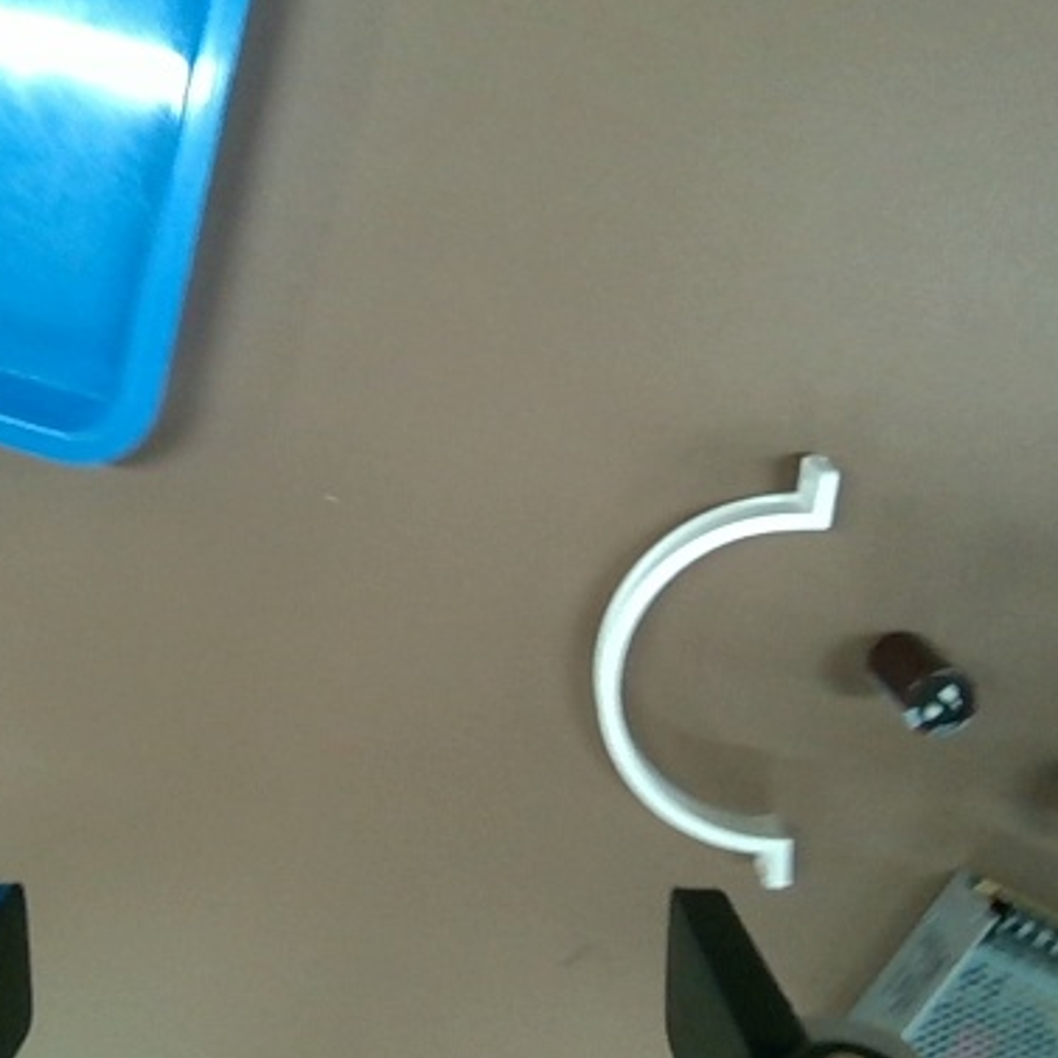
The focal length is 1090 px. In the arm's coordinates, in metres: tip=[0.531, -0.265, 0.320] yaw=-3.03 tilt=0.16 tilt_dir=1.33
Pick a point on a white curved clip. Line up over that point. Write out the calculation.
White curved clip: pixel (809, 509)
Going straight down, the gripper lands at: (433, 502)
Error right in the image ≈ 0.157 m
Error up in the image ≈ 0.002 m
Image right, in the arm's axes = (cos(yaw), sin(yaw)) = (cos(-3.03), sin(-3.03)) = (-0.994, -0.111)
Image up, in the arm's axes = (-sin(yaw), cos(yaw)) = (0.111, -0.994)
Move = error right * image right + error up * image up = 0.157 * (-0.994, -0.111) + 0.002 * (0.111, -0.994) = (-0.156, -0.019) m
Goal = tip + move = (0.531, -0.265) + (-0.156, -0.019) = (0.375, -0.284) m
Distance to move = sqrt((-0.156)^2 + (-0.019)^2) = 0.157 m
Lined up before the move (within 0.02 m)? 0.157 >= 0.02, so no
